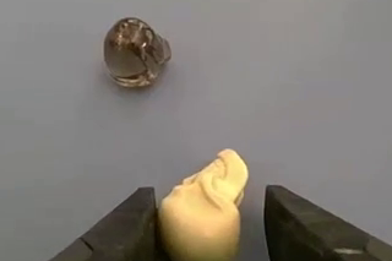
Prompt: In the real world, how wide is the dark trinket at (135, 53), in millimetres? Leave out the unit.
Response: 20

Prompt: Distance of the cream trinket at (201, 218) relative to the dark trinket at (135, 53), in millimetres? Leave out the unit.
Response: 55

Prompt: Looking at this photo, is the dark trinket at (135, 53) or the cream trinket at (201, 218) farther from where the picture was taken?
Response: dark trinket

